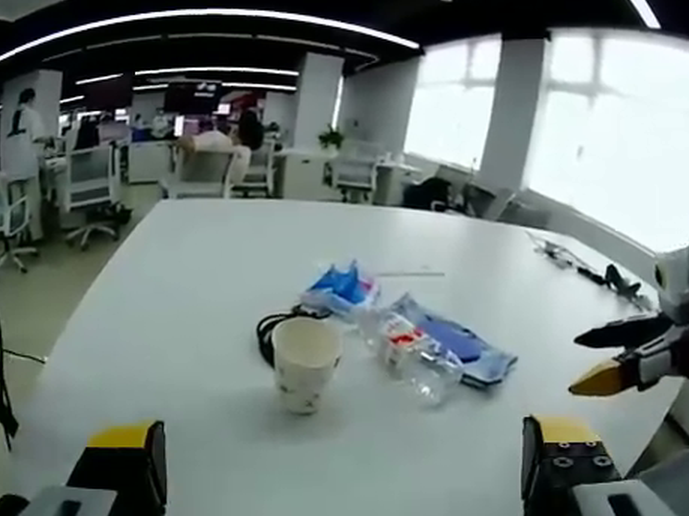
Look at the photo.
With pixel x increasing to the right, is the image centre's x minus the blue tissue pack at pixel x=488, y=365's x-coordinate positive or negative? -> Negative
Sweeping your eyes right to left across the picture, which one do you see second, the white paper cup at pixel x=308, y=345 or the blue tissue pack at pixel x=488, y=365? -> The white paper cup
